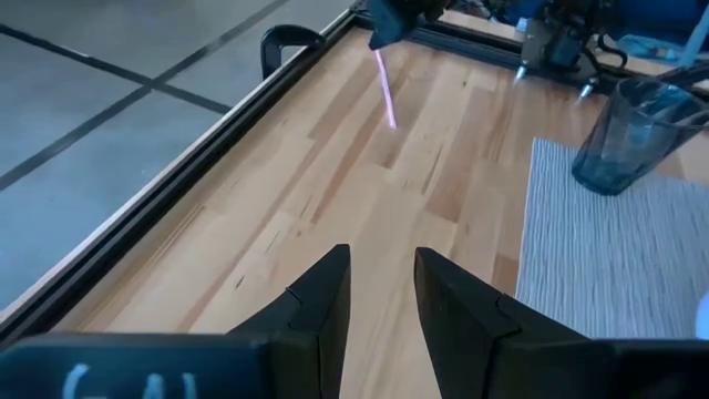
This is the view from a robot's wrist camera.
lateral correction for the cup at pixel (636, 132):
Right.
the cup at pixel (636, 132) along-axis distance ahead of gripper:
0.274 metres.
